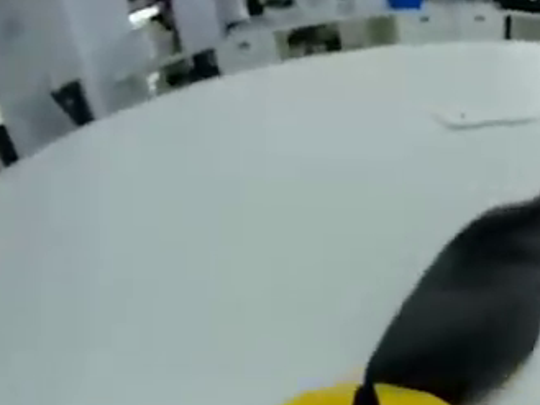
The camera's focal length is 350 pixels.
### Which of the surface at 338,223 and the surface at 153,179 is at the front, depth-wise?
surface at 338,223

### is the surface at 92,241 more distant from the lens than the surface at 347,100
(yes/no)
no

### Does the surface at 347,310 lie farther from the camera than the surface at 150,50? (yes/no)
no

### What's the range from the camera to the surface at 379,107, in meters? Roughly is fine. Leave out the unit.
0.54

